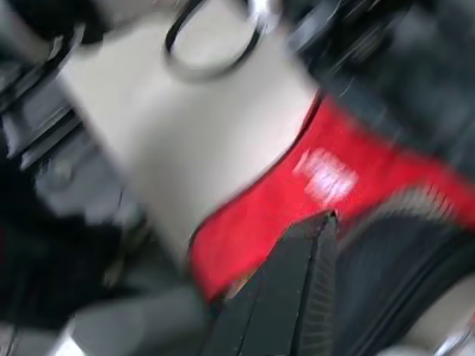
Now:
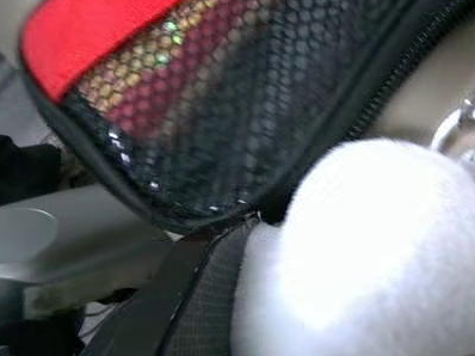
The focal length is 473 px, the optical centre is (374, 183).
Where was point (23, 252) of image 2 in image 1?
[118, 348]
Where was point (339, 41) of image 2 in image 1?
[391, 290]
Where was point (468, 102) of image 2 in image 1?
[462, 333]
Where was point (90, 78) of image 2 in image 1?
[238, 281]
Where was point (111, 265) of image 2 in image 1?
out of view
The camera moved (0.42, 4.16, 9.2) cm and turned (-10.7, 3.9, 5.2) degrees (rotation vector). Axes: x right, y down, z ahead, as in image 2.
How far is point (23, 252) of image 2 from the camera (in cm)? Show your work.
In image 1: (118, 348)
Lens distortion: too large to triangulate
Estimated depth: about 33.5 cm
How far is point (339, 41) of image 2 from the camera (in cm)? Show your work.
In image 1: (391, 290)
Lens distortion: small
Without the rotation = (391, 290) rotated by (10.7, -3.9, -5.2) degrees = (364, 199)
Disparity in y = 199 - 41 = 158 px
Pixels from centre = 199 - 183 = 16 px
Depth = (focal length * move down - pixels from centre * move ahead) / disparity = (473 * 4.16 - 16 * 9.2) / 158 = (1967.68 - 147.2) / 158 = 1820.48 / 158 = 11.5 cm
